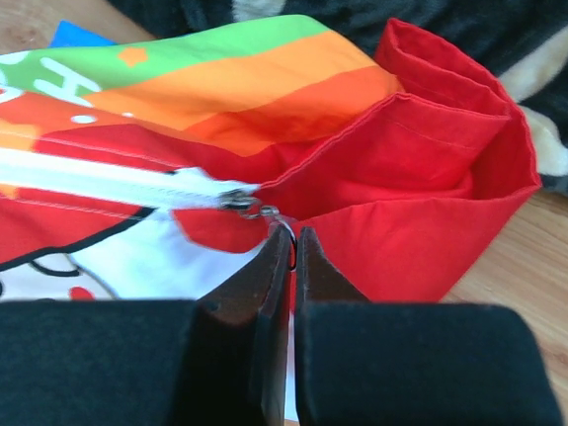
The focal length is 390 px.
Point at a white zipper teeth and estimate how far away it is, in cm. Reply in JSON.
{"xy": [185, 189], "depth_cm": 14.9}
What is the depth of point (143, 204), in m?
0.150
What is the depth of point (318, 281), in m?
0.090
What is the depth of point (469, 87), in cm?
22.8
